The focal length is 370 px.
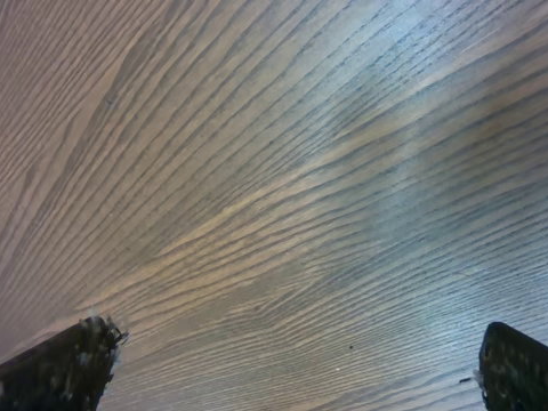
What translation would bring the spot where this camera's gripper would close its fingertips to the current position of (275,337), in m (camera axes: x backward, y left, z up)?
(-0.186, 0.006, -0.065)

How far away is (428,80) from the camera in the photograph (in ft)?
0.582

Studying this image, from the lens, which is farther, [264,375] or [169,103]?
[264,375]

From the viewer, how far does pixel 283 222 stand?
241 mm

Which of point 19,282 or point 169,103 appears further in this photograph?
point 19,282

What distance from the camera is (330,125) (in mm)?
206

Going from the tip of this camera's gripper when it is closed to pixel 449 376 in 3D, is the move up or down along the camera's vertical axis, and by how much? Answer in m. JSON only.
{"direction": "down", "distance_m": 0.076}

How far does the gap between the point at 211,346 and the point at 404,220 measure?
19.8 cm

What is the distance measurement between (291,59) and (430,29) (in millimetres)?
73

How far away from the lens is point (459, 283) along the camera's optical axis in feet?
0.677

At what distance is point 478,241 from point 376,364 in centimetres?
11.5

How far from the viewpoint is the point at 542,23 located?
150mm

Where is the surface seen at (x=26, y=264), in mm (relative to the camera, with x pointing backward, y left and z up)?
(-384, 244, -58)

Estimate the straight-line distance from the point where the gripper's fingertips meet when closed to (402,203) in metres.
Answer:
0.132

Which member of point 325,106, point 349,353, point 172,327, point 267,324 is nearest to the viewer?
point 325,106

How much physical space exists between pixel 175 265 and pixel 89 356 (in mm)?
218

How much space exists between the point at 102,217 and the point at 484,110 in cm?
28.6

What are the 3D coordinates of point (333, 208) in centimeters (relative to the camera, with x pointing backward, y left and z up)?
(-22.3, -3.7, -0.2)

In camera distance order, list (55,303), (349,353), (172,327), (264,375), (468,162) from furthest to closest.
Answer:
1. (55,303)
2. (172,327)
3. (264,375)
4. (349,353)
5. (468,162)

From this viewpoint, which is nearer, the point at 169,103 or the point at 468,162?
the point at 468,162

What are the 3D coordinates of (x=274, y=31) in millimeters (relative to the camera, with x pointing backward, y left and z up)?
(-202, -1, 95)

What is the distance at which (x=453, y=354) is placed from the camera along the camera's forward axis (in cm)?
22.4

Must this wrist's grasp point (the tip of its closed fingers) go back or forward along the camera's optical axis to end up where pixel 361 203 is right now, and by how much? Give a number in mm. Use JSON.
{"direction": "forward", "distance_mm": 120}

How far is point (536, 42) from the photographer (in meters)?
0.154

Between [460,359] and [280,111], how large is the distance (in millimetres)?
189

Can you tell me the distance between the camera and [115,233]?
31.3 centimetres

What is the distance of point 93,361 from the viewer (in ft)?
0.276
